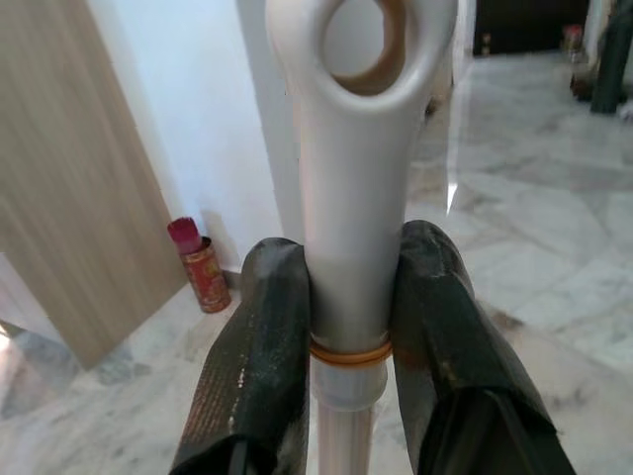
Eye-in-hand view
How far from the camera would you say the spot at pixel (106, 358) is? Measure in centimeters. around 110.4 centimeters
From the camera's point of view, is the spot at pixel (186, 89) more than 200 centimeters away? no
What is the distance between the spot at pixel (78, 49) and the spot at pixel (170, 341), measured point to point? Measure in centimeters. around 76.4 centimeters
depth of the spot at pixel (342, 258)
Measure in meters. around 0.079 meters
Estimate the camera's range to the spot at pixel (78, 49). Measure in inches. around 36.4 inches
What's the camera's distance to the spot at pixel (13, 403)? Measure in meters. around 1.016 meters
